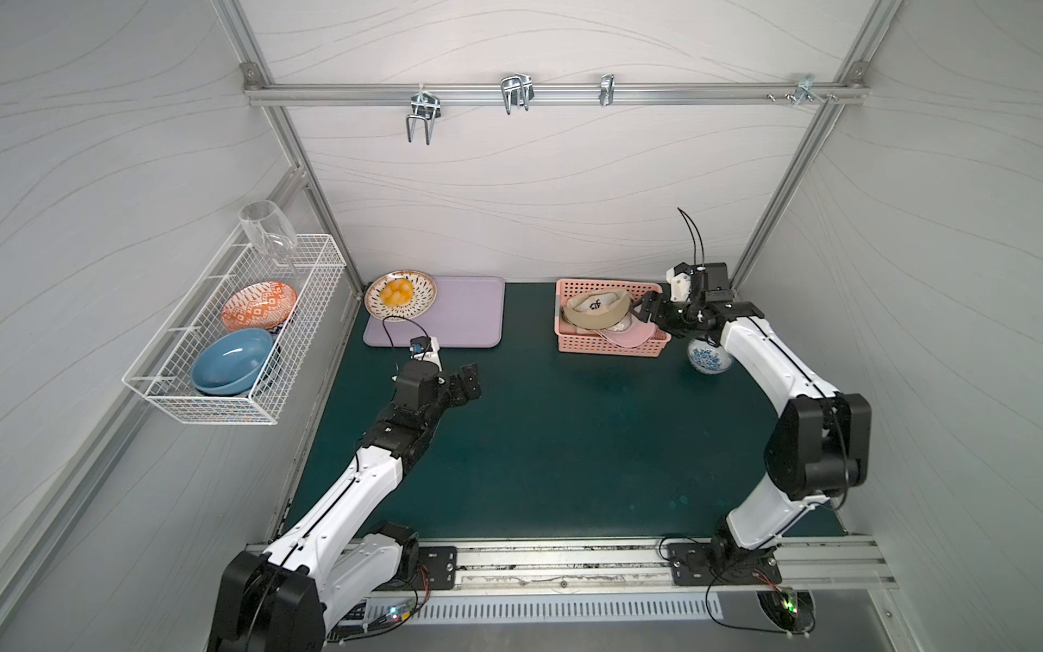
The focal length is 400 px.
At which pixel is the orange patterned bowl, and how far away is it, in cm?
(266, 304), 72.9 cm
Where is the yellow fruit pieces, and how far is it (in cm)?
(399, 292), 116.0 cm
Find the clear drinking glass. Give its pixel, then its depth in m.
(277, 236), 0.699 m
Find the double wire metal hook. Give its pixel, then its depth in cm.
(425, 105), 79.4 cm
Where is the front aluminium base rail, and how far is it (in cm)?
(594, 569), 76.1 cm
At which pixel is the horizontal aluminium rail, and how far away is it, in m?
(283, 90), 0.814 m
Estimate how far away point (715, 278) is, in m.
0.708
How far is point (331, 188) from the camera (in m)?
1.008
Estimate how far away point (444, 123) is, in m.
0.889
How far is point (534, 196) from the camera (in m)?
1.033
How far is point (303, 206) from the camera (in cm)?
99.4
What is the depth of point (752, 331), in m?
0.604
